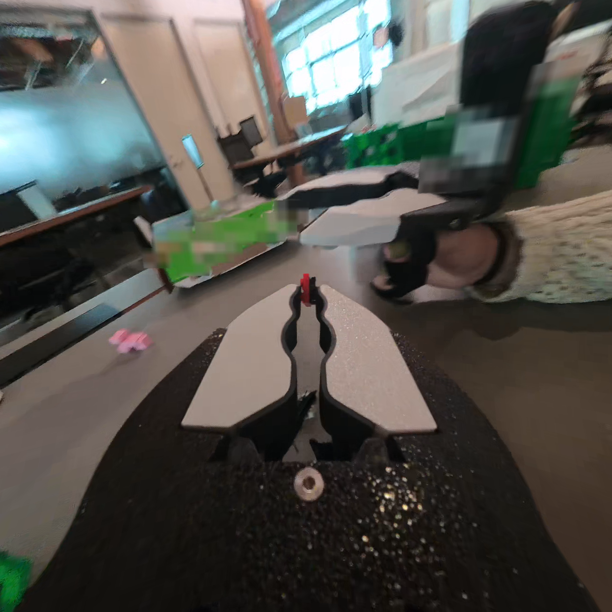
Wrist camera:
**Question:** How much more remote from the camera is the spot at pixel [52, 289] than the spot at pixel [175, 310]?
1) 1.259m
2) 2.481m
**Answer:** 1)

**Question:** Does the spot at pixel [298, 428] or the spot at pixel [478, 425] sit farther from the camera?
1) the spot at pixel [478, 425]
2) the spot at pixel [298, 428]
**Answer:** 2)

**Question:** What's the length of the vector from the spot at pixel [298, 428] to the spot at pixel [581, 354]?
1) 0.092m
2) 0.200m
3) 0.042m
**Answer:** 2)

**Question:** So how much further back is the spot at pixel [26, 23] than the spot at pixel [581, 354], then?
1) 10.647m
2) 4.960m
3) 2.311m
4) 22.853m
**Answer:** 3)

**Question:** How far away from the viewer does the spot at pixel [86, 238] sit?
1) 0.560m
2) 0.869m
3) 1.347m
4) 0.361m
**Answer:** 3)

